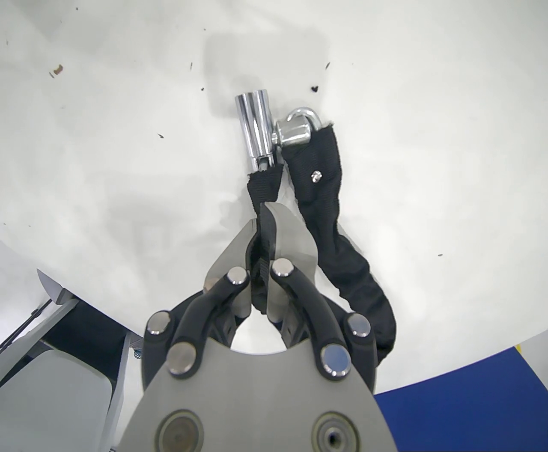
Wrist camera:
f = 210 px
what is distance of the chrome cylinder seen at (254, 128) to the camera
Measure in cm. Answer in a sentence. The chrome cylinder seen at (254, 128) appears at a camera distance of 11.5 centimetres.
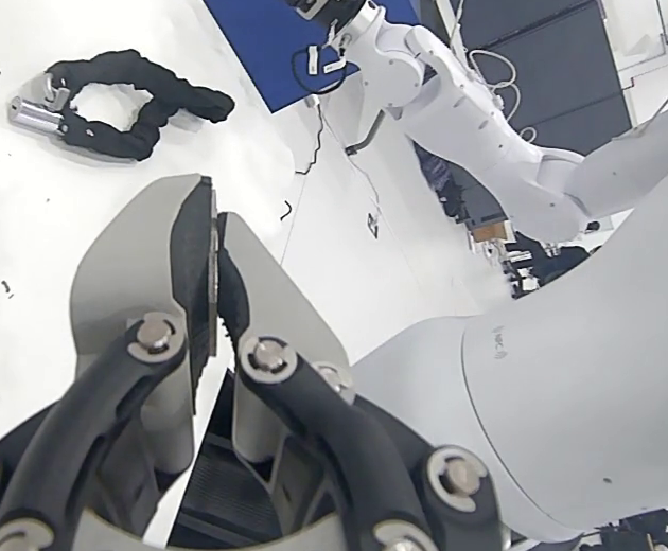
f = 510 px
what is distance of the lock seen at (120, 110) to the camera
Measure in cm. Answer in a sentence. The lock seen at (120, 110) appears at a camera distance of 42.8 centimetres.
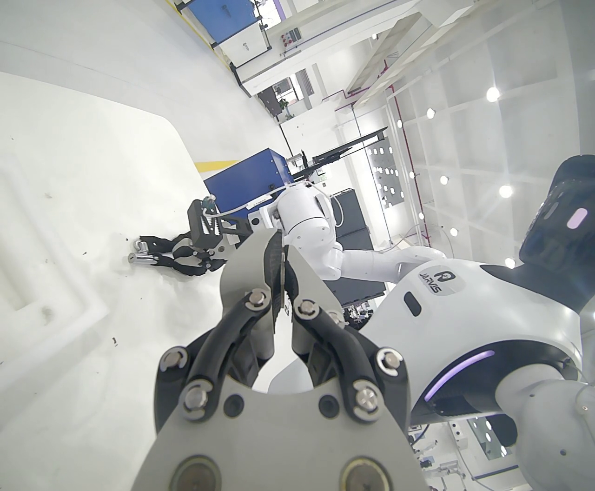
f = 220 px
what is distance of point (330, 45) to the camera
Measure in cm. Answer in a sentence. Point (330, 45) appears at a camera distance of 424.3 centimetres.
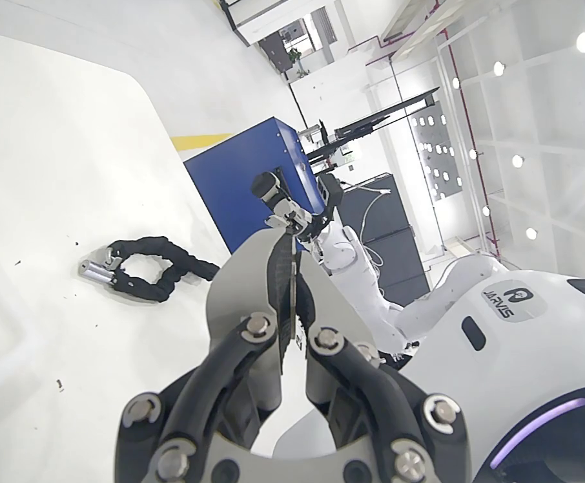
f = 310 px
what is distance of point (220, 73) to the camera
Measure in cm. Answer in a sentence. Point (220, 73) appears at a camera distance of 345.8 centimetres.
